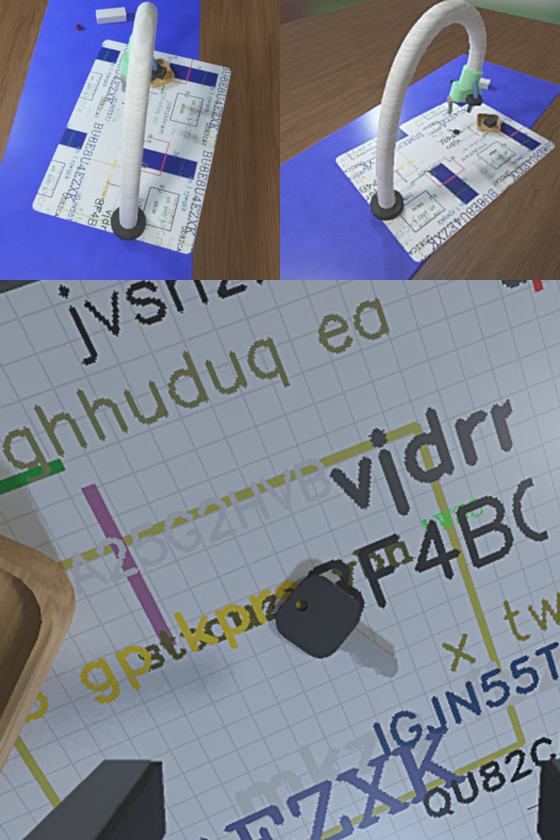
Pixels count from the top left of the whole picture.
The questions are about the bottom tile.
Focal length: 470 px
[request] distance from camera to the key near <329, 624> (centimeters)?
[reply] 15.7 cm.
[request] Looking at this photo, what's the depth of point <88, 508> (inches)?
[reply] 6.0 in.
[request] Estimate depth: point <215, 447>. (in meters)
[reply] 0.148 m.
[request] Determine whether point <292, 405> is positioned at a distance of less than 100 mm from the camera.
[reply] No.
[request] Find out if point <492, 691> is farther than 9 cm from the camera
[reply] Yes.
